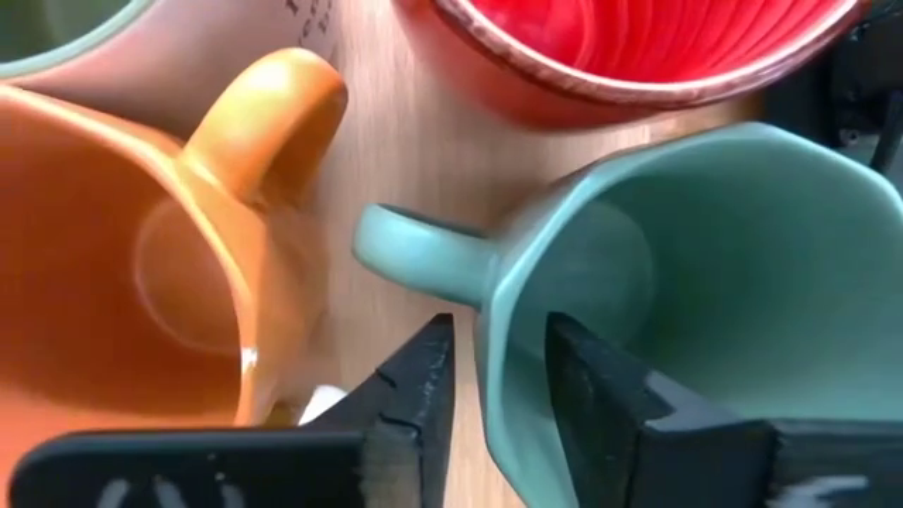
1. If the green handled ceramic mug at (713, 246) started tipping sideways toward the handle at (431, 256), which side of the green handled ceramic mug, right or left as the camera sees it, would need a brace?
left
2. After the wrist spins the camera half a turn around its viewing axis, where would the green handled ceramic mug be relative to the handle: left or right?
left
